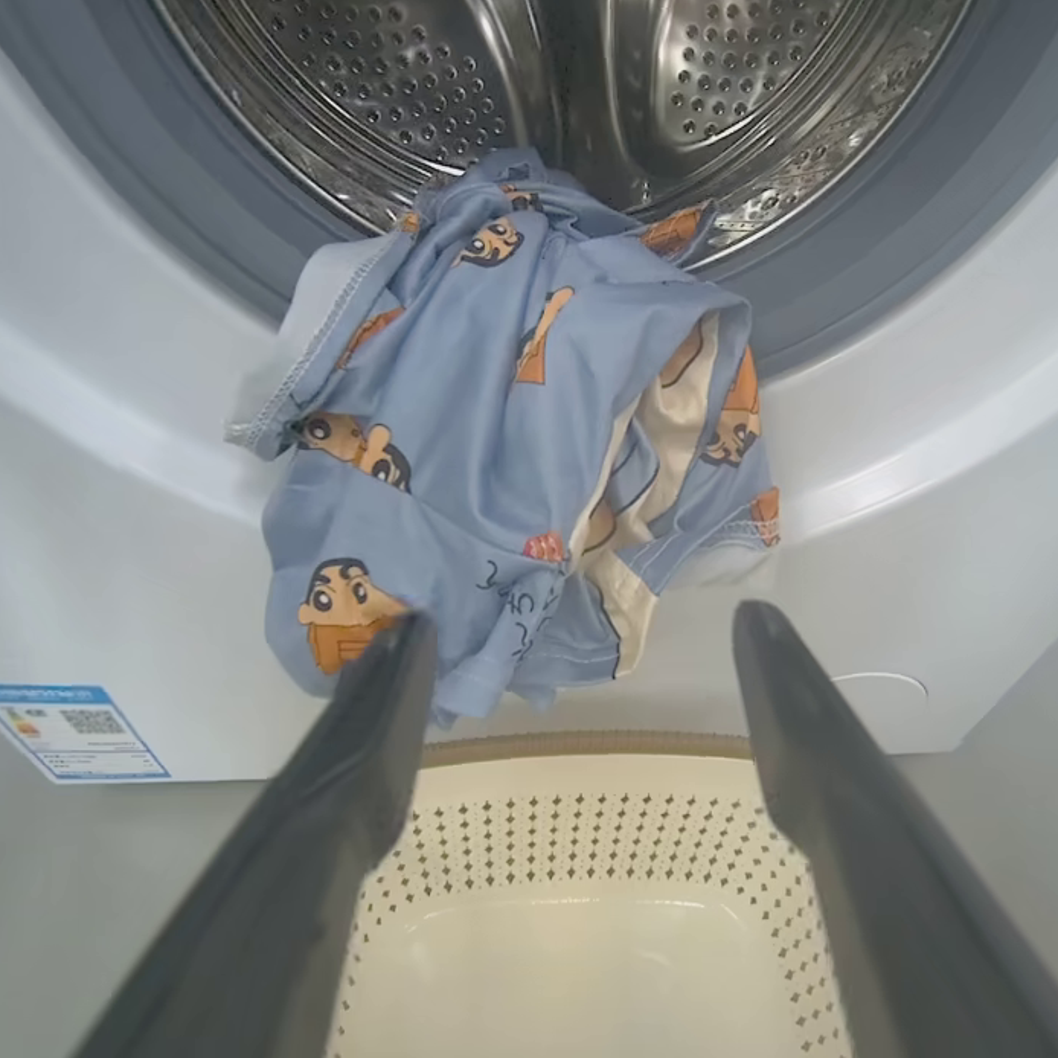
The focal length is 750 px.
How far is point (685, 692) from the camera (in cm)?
39.4
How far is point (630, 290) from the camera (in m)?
0.22
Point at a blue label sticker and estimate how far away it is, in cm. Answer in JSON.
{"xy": [69, 730], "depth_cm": 36.2}
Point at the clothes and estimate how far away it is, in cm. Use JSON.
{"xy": [584, 621], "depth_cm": 23.4}
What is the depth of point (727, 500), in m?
0.24
